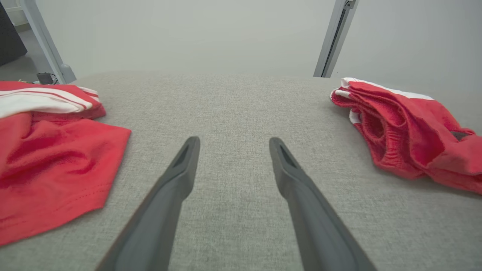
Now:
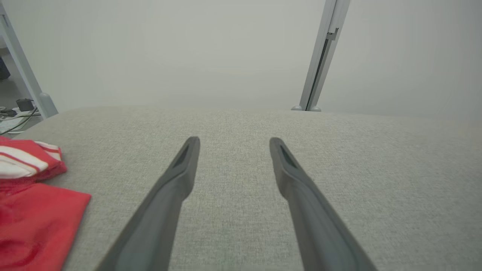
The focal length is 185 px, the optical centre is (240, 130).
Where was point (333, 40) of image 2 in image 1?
[351, 9]
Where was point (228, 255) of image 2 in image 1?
[253, 173]
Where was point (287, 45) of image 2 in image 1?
[303, 14]
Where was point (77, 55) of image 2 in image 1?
[95, 25]
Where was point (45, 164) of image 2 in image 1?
[89, 103]
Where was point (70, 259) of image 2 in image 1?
[119, 174]
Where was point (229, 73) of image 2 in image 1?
[243, 43]
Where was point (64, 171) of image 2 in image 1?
[104, 114]
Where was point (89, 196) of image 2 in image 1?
[130, 131]
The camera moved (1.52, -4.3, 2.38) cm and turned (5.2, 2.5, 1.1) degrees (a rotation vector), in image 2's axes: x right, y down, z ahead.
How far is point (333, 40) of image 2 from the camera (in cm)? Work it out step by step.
In image 1: (351, 9)
Lens distortion: small
Without the rotation = (351, 9) rotated by (-5.2, -2.5, -1.1) degrees = (333, 32)
Shift in y = 32 - 40 = -8 px, too small to triangulate
Estimated depth ≈ 56.4 cm
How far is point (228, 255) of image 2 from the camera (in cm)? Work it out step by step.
In image 1: (253, 173)
Lens distortion: small
Without the rotation = (253, 173) rotated by (-5.2, -2.5, -1.1) degrees = (246, 191)
Shift in y = 191 - 255 = -64 px
Pixels from centre = 191 - 130 = 61 px
Depth = (focal length × move down - pixels from centre × move ahead) / shift = (185 × (-4.3) - 61 × 2.38) / (-64) = (-795.5 - 145.18) / (-64) = -940.68 / (-64) = 14.7 cm
